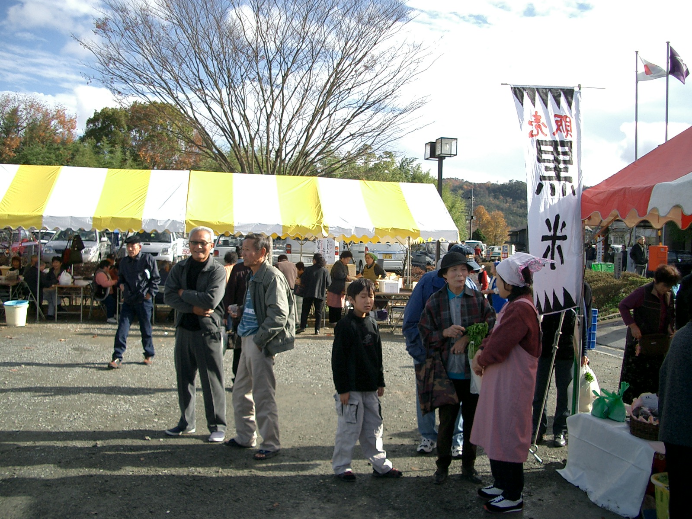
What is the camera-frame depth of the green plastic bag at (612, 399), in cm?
401.2
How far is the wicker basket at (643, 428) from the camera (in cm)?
358.0
